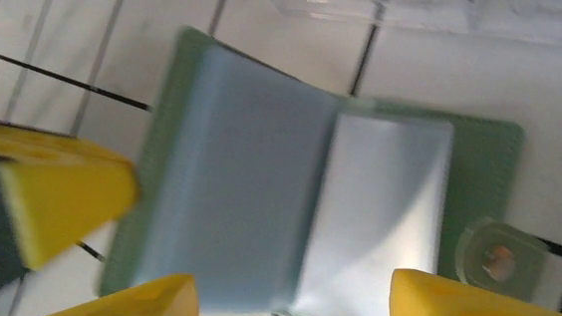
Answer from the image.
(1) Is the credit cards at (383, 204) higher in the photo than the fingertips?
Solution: Yes.
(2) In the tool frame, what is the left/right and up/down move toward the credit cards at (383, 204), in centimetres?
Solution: Right: 3.9 centimetres, down: 2.0 centimetres.
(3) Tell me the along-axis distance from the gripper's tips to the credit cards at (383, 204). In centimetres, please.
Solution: About 6.5 centimetres.
